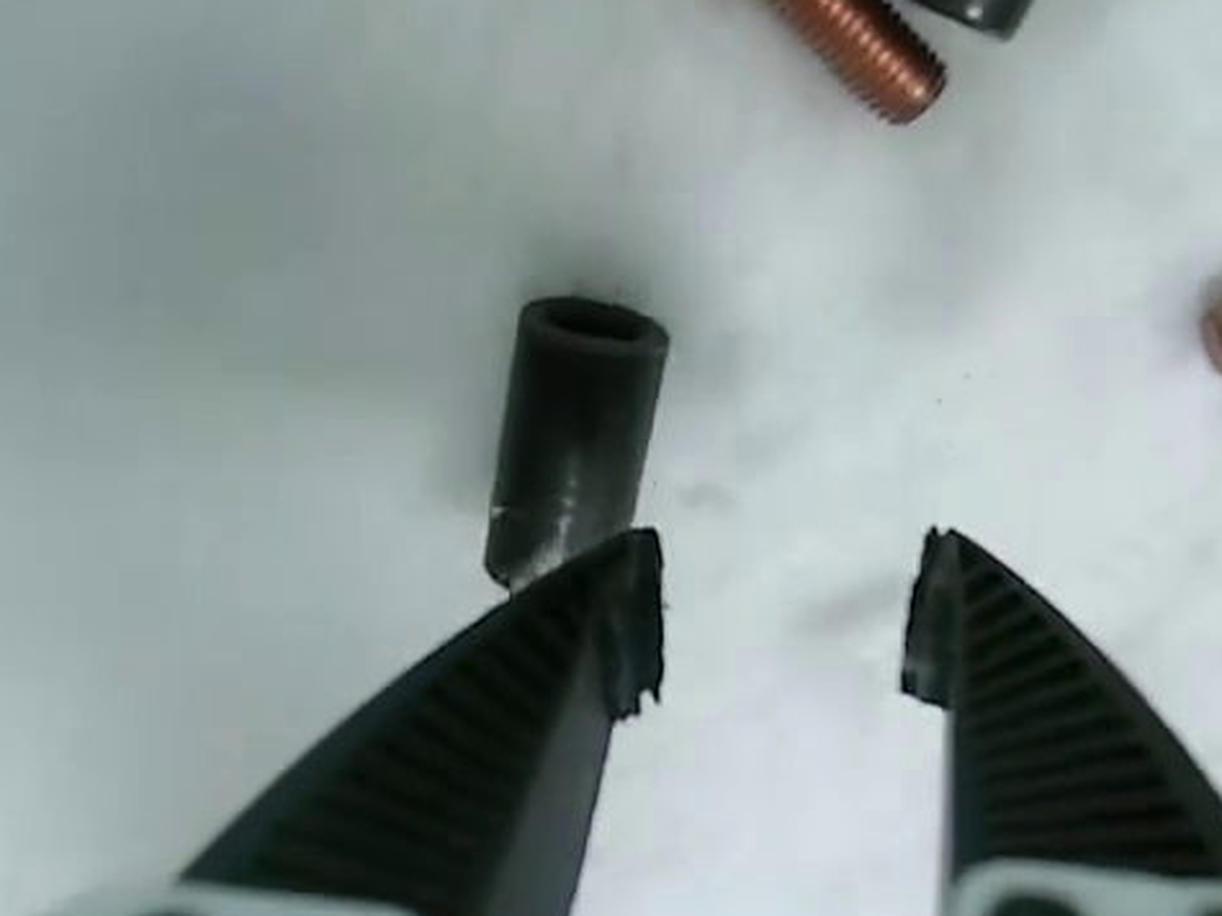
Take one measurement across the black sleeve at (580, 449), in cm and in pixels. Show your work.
Real size ≈ 1.7 cm
Edge pixels: (499, 436), (644, 459)
Size in pixels = √((644 − 499)² + (459 − 436)²) = 147 px
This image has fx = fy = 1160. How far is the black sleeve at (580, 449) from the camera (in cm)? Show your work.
Depth = focal length × real size ÷ size in pixels = 1160 × 1.7 ÷ 147 = 13.4 cm
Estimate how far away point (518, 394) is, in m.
0.136
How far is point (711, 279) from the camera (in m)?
0.143
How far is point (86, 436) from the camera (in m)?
0.148
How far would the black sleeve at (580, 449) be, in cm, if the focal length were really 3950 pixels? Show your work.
Depth = focal length × real size ÷ size in pixels = 3950 × 1.7 ÷ 147 = 45.7 cm
